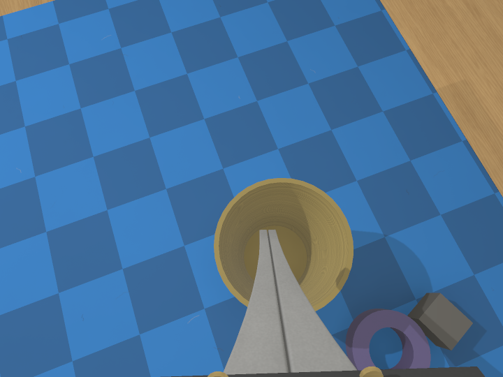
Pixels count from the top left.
[request] you're the gripper. is the cup less than 5.8 cm from your fingertips? Reply YES or NO.
[reply] NO
[request] What's the move from fingertips to the block, per gripper axis? Give it in centimetres.
[reply] Right 13.3 cm, down 10.0 cm, forward 5.2 cm
[request] image from the wrist: is it up or down to get on the roll of tape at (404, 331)
[reply] Down
[request] left/right + up/down from the gripper axis to the spot at (52, 49)
Give it in centimetres.
[reply] Left 20.7 cm, up 9.2 cm
[request] For alignment with the roll of tape, what lateral step should the arm take? Give it in centimetres.
[reply] Right 10.6 cm
[request] What does the arm have to do, in the gripper's frame, to bring its fingertips to the spot at (212, 337)? Give it in centimetres.
[reply] Left 3.7 cm, down 12.5 cm, forward 6.6 cm
[request] What's the left-right and up-down distance between where the gripper is pointing and the spot at (429, 279)? Give it in centimetres.
[reply] Right 14.1 cm, down 8.9 cm
[request] how far in front of the tool tip is the spot at (52, 49), along the approach
Give it in centimetres.
[reply] Around 23.6 cm
